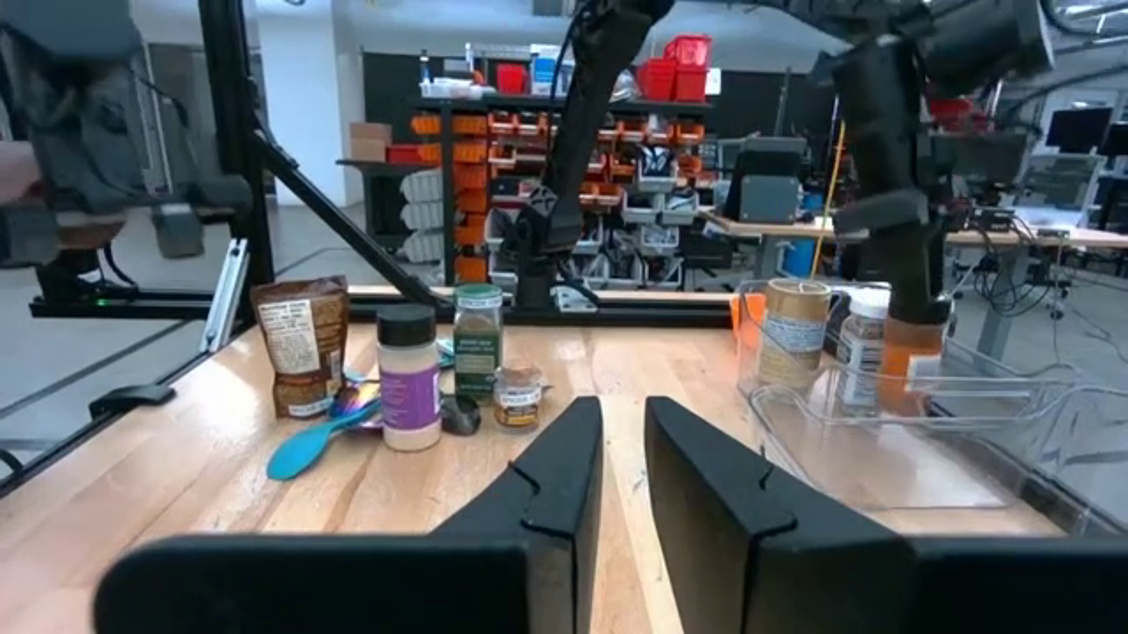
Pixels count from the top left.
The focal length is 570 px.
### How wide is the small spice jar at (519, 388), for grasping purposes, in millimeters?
approx. 40 millimeters

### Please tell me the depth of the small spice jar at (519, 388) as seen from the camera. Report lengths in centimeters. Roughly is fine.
approx. 47 centimeters

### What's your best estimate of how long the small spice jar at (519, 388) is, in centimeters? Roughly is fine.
approx. 6 centimeters

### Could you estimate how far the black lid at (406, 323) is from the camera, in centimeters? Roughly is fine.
approx. 42 centimeters

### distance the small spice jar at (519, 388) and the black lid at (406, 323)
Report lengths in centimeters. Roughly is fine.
approx. 11 centimeters

